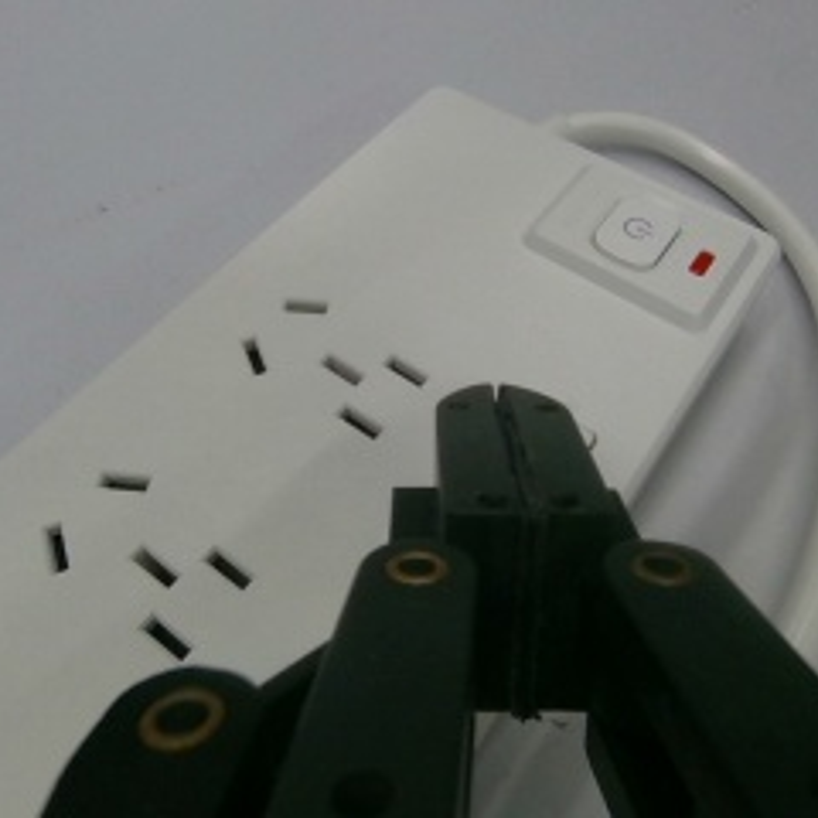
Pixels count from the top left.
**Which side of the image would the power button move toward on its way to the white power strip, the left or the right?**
Left.

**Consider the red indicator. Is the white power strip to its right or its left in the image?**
Left.

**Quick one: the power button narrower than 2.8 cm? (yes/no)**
Yes.

